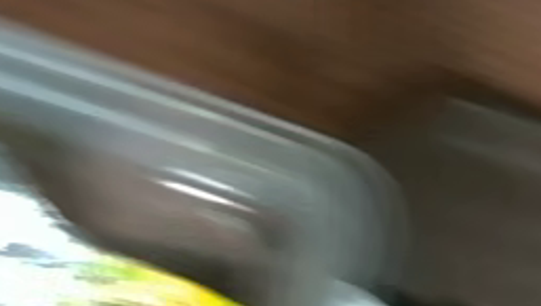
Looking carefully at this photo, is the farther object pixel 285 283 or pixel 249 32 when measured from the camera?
pixel 249 32

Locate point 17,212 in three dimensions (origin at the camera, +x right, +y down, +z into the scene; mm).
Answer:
(-84, 20, 232)

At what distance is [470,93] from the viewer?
0.270 meters

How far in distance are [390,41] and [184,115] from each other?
0.281ft

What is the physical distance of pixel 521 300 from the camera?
25.4 centimetres

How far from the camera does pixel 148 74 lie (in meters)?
0.264

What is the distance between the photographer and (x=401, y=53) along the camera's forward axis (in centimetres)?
27.3

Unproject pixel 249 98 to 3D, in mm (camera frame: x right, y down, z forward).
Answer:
(-8, -20, 264)

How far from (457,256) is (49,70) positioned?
167mm

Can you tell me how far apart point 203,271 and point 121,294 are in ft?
0.104

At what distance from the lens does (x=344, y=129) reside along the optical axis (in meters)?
0.263

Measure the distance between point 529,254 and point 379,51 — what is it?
98 millimetres

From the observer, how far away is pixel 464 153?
263 mm

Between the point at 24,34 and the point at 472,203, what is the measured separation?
0.180 metres

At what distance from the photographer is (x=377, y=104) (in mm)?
267

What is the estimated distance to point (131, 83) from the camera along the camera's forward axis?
0.262 meters

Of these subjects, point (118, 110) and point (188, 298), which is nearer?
point (188, 298)

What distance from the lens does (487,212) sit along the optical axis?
0.259 metres

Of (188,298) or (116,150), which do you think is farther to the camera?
(116,150)

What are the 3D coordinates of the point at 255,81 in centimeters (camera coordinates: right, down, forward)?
(-0.5, -2.7, 26.6)

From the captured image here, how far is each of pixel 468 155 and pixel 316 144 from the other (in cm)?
5.9
